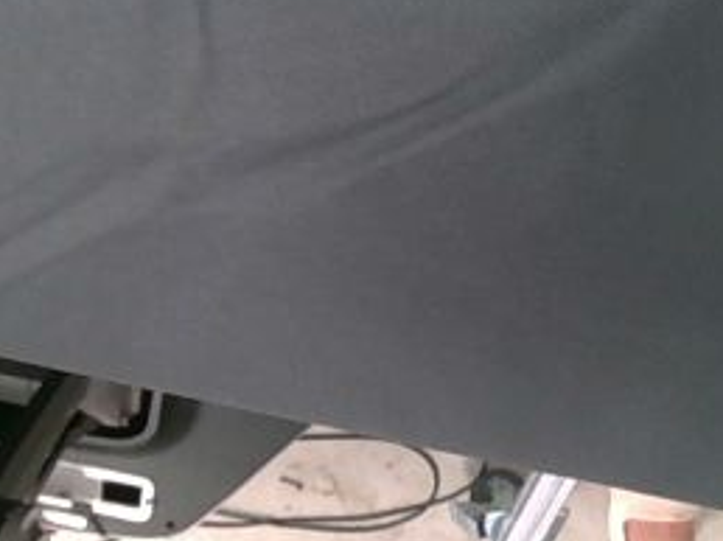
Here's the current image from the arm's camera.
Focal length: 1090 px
[INFO] the spot at pixel (1, 517) distance to camera: 0.542 meters
[INFO] distant one of the spot at pixel (710, 368), the spot at pixel (332, 449): the spot at pixel (332, 449)
[INFO] camera range to the spot at pixel (71, 463): 1.020 meters
[INFO] estimated depth of the spot at pixel (365, 306): 0.243 meters
